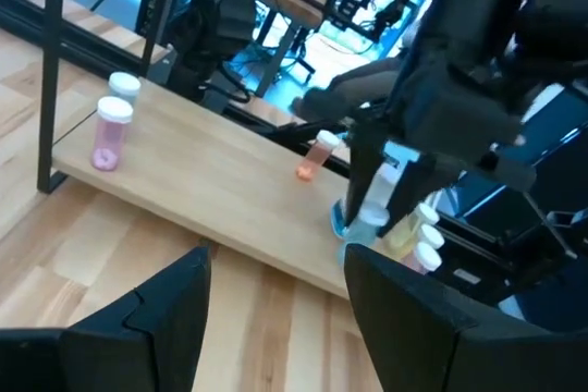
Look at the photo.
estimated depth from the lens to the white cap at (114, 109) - 0.275 metres
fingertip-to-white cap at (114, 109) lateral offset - Left 0.113 metres
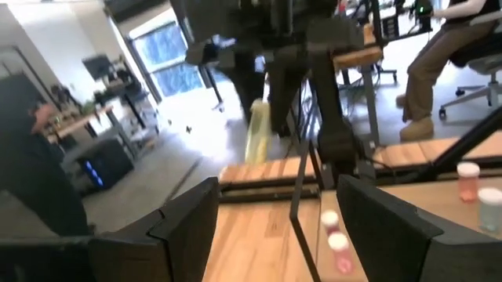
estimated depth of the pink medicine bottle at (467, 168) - 0.385 metres
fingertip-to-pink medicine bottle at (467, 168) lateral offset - Right 0.317 metres
